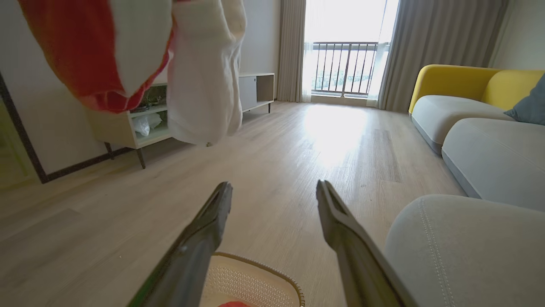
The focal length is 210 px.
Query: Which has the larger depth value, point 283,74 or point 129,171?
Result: point 283,74
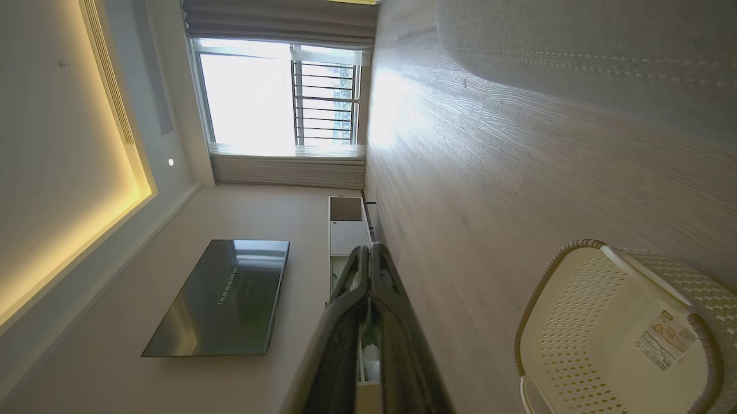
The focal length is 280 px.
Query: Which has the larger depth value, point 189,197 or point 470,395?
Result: point 189,197
